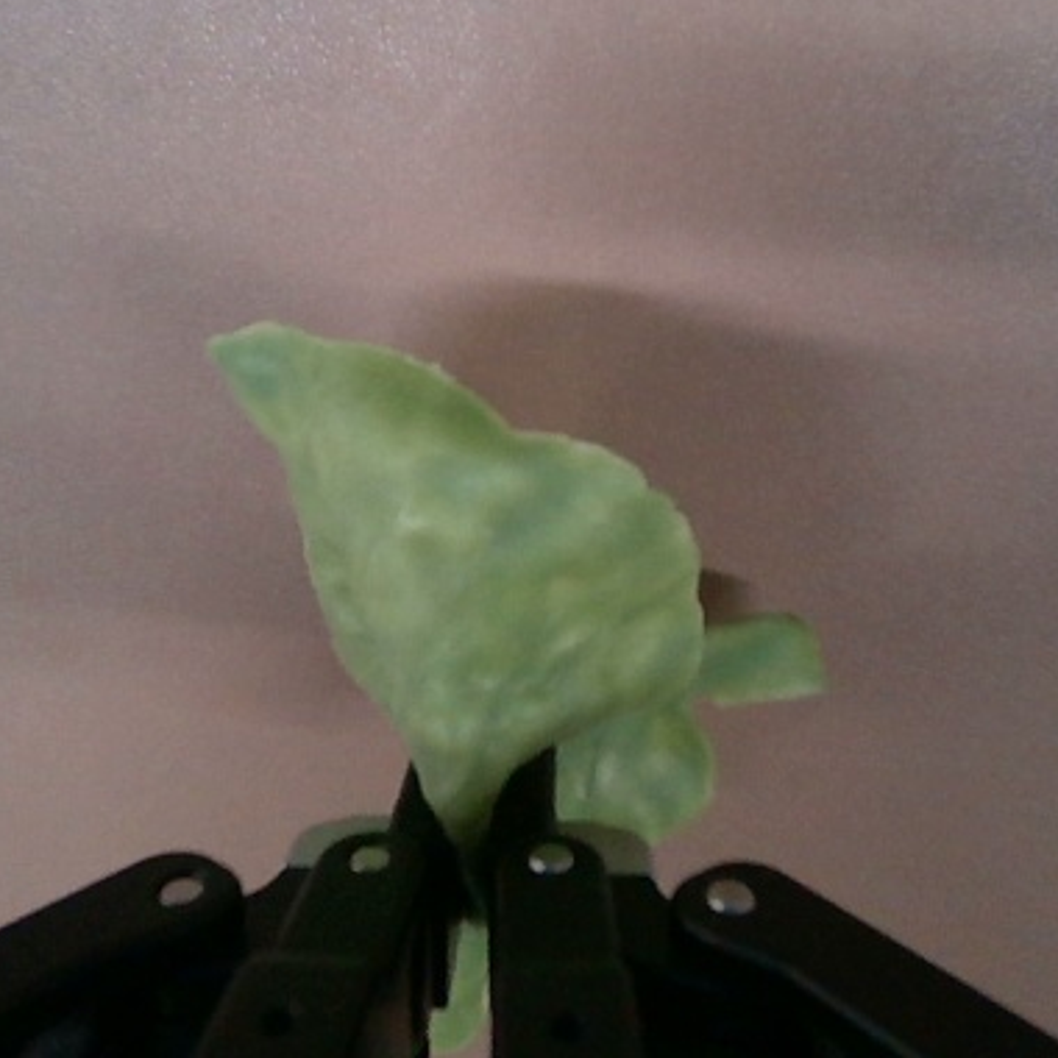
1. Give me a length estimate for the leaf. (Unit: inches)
2.3 inches
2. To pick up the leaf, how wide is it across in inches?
1.6 inches
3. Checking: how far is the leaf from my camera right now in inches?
5.3 inches
